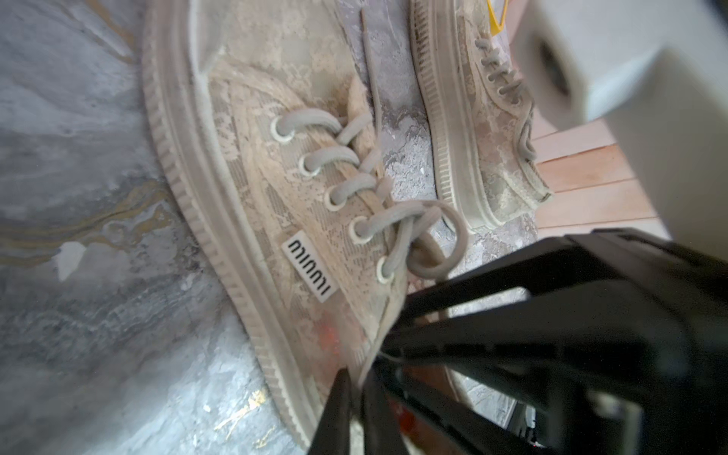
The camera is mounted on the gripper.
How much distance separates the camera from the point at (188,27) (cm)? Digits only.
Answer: 8.3
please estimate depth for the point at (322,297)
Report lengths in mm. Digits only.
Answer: 89
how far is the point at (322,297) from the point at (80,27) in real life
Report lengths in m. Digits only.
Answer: 0.132
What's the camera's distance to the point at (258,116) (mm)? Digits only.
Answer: 94
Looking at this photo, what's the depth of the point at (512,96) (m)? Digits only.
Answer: 0.220
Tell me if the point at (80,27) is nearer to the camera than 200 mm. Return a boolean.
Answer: True
